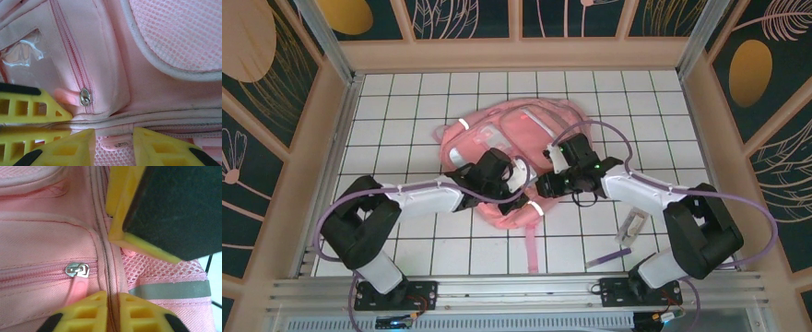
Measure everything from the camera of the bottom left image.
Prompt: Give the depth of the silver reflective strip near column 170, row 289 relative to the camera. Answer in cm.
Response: The silver reflective strip near column 170, row 289 sits about 9.7 cm away.

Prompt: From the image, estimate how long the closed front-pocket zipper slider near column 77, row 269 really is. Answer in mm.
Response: It's 16 mm long.

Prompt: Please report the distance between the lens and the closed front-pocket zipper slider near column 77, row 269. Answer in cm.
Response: Approximately 9.1 cm.

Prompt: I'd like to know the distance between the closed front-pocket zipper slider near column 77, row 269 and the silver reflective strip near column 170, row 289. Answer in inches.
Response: Roughly 2.6 in.

